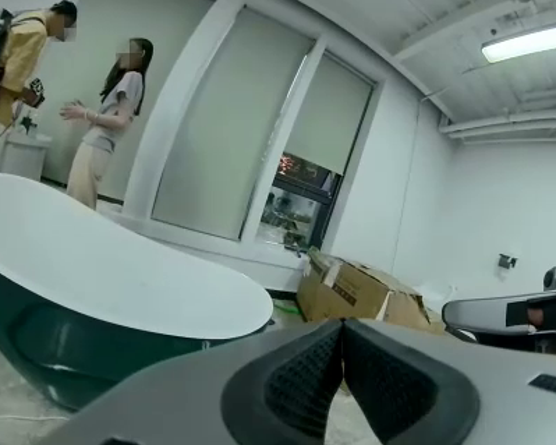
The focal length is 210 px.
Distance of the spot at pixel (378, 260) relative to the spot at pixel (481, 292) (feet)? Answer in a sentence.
The vector from the spot at pixel (481, 292) to the spot at pixel (378, 260) has a length of 4.2 feet.
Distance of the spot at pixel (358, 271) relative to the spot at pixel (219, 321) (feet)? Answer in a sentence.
The vector from the spot at pixel (219, 321) to the spot at pixel (358, 271) has a length of 2.6 feet.
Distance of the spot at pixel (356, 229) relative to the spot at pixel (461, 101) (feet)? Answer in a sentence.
The vector from the spot at pixel (461, 101) to the spot at pixel (356, 229) has a length of 7.4 feet.
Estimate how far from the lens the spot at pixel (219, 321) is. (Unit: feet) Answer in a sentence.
From where the picture was taken, the spot at pixel (219, 321) is about 2.9 feet away.
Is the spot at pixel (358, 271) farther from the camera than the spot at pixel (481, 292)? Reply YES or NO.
NO.
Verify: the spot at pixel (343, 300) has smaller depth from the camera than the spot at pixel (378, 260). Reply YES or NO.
YES.
